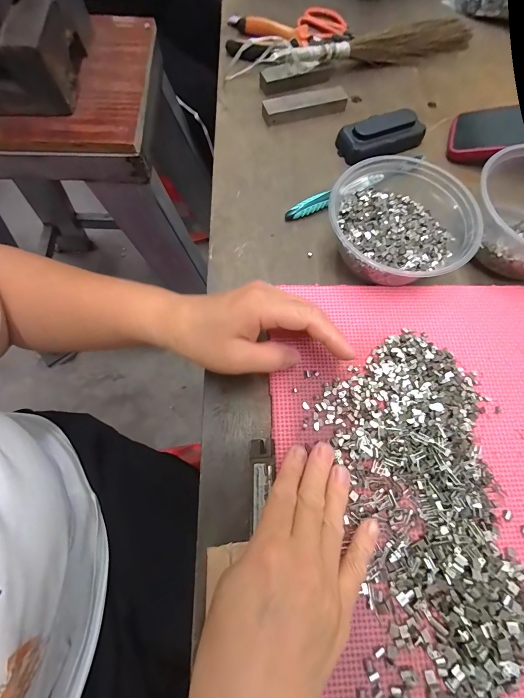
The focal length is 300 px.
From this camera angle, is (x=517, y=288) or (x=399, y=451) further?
(x=517, y=288)

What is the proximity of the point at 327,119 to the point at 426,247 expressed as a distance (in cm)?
24.8

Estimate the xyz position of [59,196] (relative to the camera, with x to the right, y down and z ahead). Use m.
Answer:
(-0.610, -0.459, 0.914)

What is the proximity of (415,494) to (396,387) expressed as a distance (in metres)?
0.083

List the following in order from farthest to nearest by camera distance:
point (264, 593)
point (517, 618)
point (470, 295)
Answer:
1. point (470, 295)
2. point (517, 618)
3. point (264, 593)

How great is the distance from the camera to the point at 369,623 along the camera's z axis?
0.684 ft

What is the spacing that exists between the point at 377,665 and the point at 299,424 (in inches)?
6.34

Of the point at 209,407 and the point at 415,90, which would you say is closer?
the point at 209,407

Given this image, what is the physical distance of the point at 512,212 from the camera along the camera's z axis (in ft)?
1.111

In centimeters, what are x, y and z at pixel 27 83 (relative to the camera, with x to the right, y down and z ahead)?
(-30.4, -34.4, 39.3)

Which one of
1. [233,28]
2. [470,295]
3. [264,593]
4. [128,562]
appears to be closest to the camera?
[264,593]

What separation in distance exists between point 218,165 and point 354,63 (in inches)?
10.38

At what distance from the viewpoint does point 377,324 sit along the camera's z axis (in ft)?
0.928

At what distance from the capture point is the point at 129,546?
35.4 centimetres

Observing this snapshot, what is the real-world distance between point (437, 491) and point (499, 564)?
0.060 m

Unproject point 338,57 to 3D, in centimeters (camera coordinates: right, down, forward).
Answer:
(10.3, -39.2, 40.7)

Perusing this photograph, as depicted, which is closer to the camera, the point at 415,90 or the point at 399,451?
the point at 399,451

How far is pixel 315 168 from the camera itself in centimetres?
37.5

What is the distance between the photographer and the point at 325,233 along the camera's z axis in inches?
12.97

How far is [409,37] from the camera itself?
421 millimetres

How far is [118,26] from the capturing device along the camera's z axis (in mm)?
508

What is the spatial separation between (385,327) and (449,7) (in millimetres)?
607

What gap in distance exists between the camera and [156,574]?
34.0 centimetres
